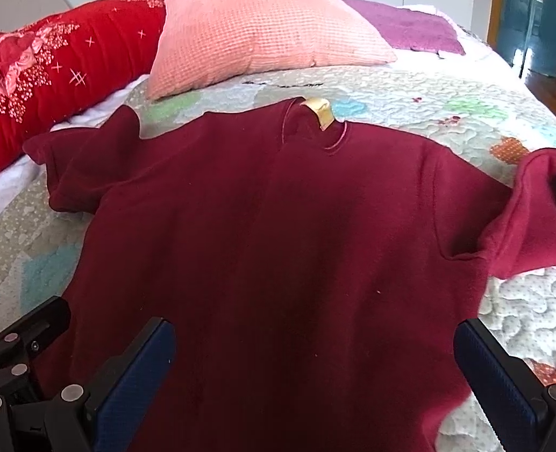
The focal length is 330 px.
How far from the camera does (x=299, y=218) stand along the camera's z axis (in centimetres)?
23.9

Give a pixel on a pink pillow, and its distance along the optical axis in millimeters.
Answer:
[258, 33], 444 millimeters

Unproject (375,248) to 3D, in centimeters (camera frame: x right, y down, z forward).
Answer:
(6.5, 1.5, 21.4)

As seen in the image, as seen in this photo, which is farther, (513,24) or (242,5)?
(513,24)

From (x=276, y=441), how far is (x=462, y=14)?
7.028ft

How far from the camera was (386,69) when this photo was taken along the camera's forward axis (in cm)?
48.8

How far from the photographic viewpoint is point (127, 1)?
56.9 cm

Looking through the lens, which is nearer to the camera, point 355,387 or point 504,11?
point 355,387

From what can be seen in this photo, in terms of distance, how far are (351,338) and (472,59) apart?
2.157 feet

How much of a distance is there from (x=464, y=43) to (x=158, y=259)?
2.583 feet

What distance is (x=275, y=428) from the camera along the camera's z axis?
14.0 centimetres

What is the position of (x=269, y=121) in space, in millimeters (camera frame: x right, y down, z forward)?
(-10, -110, 340)

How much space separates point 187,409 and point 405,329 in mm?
125

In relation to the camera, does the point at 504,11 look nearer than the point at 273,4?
No

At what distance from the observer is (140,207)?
255 millimetres

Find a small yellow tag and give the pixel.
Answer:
[320,111]

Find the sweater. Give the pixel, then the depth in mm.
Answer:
(297,253), 217 mm

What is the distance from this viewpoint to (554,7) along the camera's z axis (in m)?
1.613

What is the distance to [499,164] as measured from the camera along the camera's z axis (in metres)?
0.279

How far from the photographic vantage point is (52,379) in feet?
0.519
